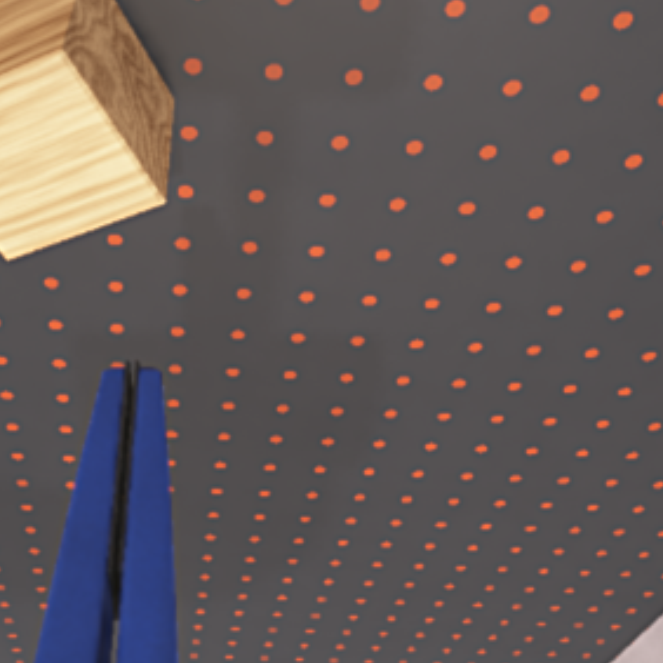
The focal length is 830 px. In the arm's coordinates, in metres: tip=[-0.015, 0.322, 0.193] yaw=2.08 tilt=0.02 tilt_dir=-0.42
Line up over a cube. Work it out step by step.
Cube: pixel (41, 114)
Spot straight below the gripper: (171, 12)
Gap right in the image ≈ -0.026 m
Gap up in the image ≈ -0.001 m
Image right, in the arm's axes = (cos(yaw), sin(yaw)) = (cos(2.08), sin(2.08)) = (-0.487, 0.873)
Image up, in the arm's axes = (-sin(yaw), cos(yaw)) = (-0.873, -0.487)
Move = gap right * image right + gap up * image up = -0.026 * (-0.487, 0.873) + (-0.001) * (-0.873, -0.487) = (0.014, -0.022) m
Target = tip + move = (-0.015, 0.322) + (0.014, -0.022) = (-0.001, 0.300) m
Distance to move = sqrt(0.014^2 + (-0.022)^2) = 0.026 m
Lined up before the move (within 0.02 m)? 0.026 >= 0.02, so no
